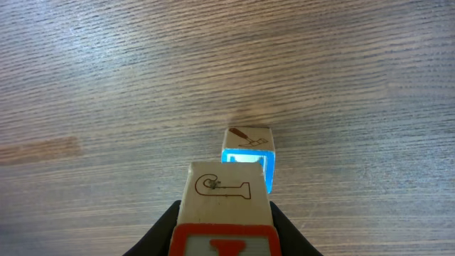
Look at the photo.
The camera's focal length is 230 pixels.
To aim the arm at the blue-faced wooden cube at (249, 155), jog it 1.3 cm right and 0.4 cm up.
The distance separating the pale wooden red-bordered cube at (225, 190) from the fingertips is 1.9 cm.
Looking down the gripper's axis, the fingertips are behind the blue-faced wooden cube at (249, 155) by 3.7 cm.
